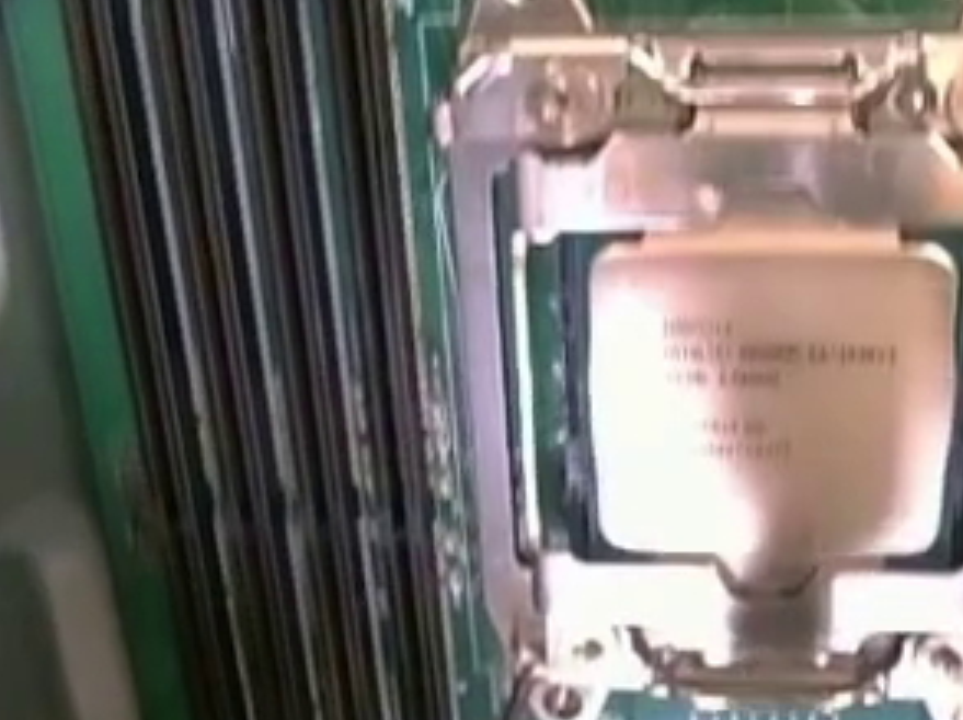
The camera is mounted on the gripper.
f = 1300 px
**Look at the motherboard socket: is the cpu to its left or its right in the photo?**
Right.

**Does the cpu measure narrower than 0.025 m? Write 1 for yes and 0 for no.**
0

